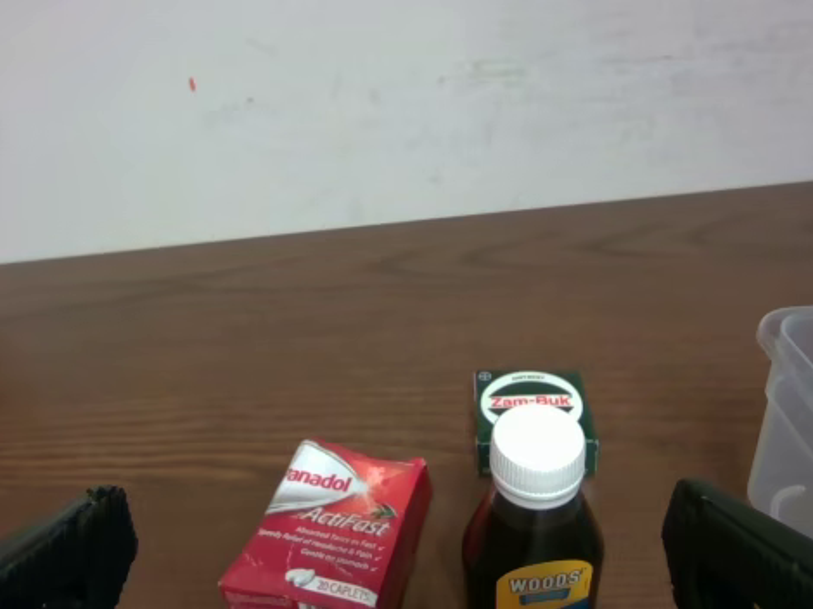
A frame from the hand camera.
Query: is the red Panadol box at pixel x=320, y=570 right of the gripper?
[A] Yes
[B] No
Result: [B]
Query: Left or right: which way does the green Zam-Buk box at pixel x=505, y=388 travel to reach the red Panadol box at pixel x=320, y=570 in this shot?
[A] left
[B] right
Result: [A]
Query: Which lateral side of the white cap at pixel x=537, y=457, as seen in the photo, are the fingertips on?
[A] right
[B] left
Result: [B]
